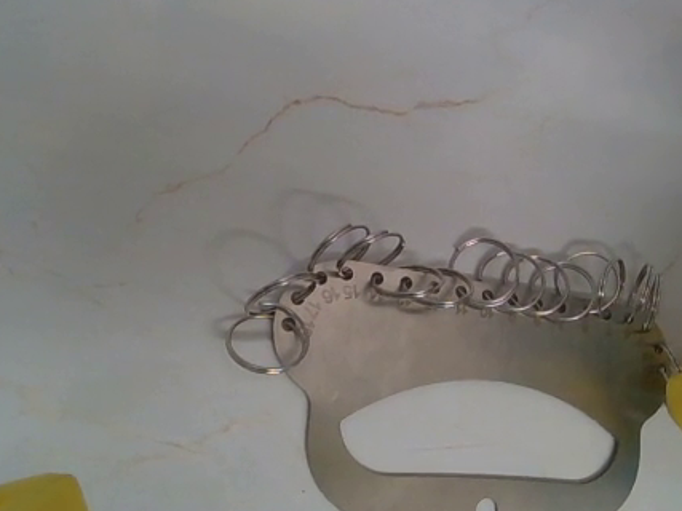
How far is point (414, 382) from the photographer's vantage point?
0.200 metres

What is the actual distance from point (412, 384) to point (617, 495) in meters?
0.088

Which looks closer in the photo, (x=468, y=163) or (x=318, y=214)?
(x=318, y=214)

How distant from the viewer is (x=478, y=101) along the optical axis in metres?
0.230

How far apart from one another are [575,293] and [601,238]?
1.02 inches

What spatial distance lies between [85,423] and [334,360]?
0.233 ft

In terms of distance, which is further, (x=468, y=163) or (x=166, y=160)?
(x=468, y=163)

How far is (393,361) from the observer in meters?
0.200

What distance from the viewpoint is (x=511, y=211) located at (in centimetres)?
22.5

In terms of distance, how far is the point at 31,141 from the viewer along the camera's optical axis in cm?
18.2

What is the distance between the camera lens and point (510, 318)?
215mm

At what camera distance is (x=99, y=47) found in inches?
7.58

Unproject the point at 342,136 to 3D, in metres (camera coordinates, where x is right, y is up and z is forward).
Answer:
(0.001, 0.039, 0.211)

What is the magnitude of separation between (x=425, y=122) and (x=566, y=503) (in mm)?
141

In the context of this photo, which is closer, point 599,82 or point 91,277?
point 91,277

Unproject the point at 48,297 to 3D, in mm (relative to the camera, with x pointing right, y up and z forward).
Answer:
(-78, -12, 175)

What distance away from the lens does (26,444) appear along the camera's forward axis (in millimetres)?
166

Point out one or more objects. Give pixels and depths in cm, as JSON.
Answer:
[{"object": "thin silvery metal plate", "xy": [484, 356], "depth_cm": 20.9}]
